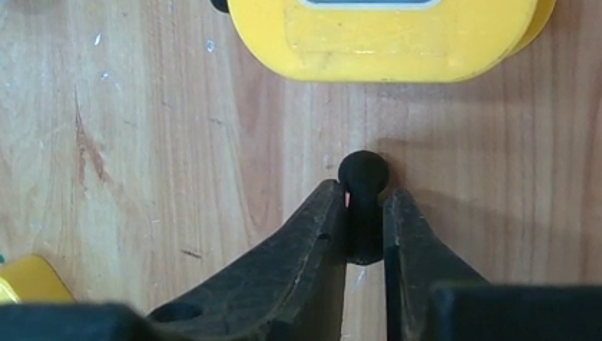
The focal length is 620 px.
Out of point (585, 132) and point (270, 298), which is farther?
point (585, 132)

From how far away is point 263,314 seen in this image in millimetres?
78

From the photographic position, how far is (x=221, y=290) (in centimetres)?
8.9

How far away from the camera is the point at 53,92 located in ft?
0.671

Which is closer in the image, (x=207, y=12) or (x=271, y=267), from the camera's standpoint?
(x=271, y=267)

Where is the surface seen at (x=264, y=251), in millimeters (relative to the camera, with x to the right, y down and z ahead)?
(-6, 13, 106)

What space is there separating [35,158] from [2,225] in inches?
1.35

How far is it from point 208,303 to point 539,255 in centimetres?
9.0

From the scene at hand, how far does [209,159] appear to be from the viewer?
18.2cm

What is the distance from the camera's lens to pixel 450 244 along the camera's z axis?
153 millimetres

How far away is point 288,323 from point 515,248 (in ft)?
0.289

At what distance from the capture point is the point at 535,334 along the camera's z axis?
0.032 m

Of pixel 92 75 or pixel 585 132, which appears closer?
pixel 585 132

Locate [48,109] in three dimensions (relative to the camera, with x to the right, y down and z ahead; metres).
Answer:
(-0.079, -0.020, 0.208)

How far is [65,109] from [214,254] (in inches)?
2.62

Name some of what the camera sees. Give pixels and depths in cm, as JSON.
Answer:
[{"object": "tiny glossy black earbud", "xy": [361, 174], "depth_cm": 15.0}]

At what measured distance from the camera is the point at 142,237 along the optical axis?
20.3 centimetres

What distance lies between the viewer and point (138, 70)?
18.6 cm
